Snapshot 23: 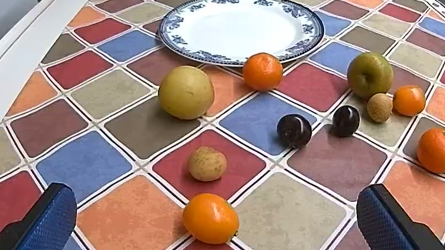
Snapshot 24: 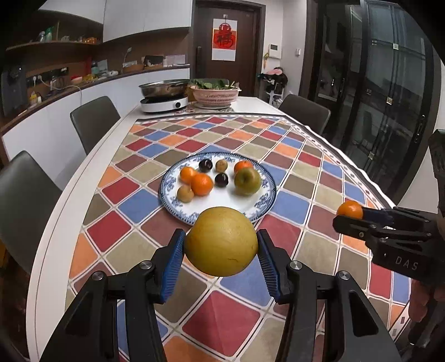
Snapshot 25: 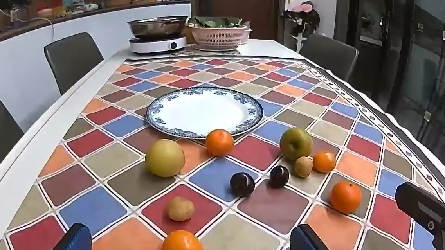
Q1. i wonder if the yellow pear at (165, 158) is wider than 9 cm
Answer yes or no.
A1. no

